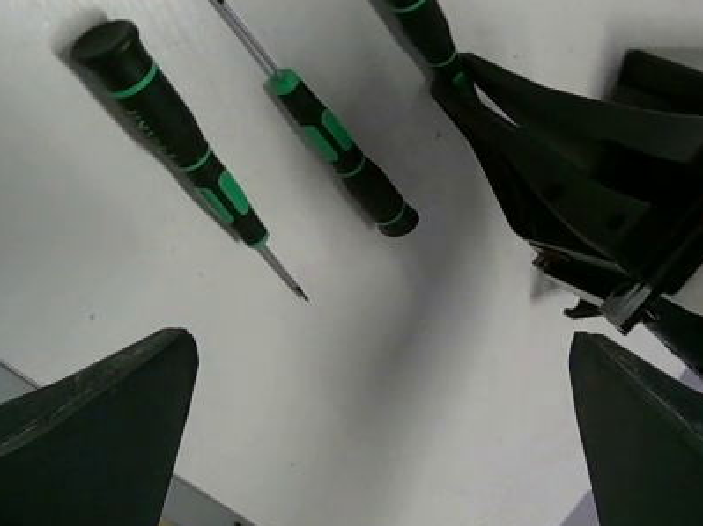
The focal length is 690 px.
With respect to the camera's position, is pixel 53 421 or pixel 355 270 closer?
pixel 53 421

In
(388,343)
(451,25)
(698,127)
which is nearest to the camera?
(698,127)

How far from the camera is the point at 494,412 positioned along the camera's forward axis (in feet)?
1.676

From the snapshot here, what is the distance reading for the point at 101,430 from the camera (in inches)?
4.30

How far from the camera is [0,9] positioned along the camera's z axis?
0.182 m

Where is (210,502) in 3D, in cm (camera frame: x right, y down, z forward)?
(-6.7, 11.5, 33.6)

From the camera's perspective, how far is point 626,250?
0.720 ft

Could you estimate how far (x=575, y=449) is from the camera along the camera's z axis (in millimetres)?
694

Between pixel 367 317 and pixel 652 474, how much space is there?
25.3 centimetres

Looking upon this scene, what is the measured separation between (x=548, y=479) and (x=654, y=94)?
436 mm

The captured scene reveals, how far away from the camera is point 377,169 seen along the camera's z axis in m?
0.286

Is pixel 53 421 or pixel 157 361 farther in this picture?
pixel 157 361

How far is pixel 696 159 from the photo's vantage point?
215 mm

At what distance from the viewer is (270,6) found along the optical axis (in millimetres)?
231

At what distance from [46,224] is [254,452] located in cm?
16.7

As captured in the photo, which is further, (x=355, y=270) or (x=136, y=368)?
(x=355, y=270)

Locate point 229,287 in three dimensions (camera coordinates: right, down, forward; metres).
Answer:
(-0.048, 0.010, 0.279)

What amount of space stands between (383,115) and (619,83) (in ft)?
0.614

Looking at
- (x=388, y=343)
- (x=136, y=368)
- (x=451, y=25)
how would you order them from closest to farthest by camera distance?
(x=136, y=368)
(x=451, y=25)
(x=388, y=343)

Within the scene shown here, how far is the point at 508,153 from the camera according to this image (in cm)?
26.4

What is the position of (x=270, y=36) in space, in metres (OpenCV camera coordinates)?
(-0.027, -0.076, 0.236)

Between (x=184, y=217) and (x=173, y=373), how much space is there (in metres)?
0.116

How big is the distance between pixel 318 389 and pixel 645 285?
180mm
